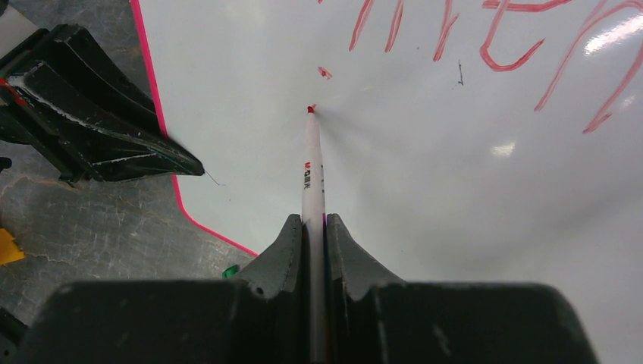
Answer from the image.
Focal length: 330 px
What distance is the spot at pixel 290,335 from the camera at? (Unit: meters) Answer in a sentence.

The spot at pixel 290,335 lies at roughly 0.054 m from the camera.

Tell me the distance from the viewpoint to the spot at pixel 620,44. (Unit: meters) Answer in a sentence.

The range from the camera to the spot at pixel 620,44 is 0.113 m.

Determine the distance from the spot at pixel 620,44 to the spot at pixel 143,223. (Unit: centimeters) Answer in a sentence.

The direct distance between the spot at pixel 620,44 and the spot at pixel 143,223 works out to 39.2 cm.

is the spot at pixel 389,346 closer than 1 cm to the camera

No.

